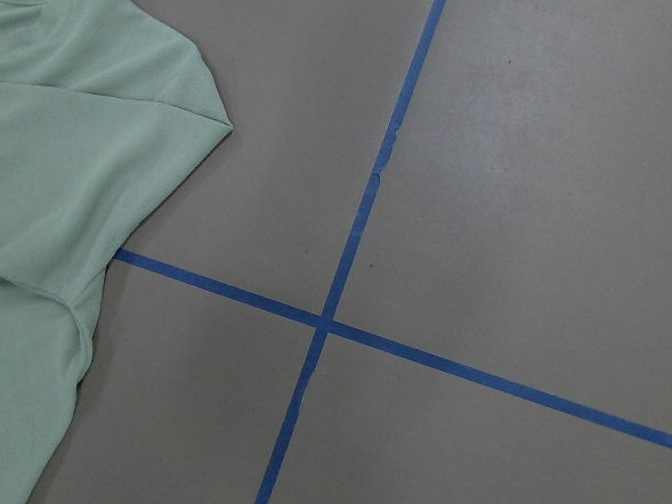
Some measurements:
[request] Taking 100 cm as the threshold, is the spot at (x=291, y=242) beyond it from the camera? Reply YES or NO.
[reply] NO
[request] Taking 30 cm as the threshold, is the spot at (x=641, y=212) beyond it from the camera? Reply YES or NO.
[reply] YES
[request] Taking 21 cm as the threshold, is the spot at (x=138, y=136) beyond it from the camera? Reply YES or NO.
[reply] YES
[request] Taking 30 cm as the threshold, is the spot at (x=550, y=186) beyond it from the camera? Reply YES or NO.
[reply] YES
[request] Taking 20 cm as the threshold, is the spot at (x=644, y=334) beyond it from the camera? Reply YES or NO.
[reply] YES
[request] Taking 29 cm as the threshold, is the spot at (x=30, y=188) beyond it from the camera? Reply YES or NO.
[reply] YES
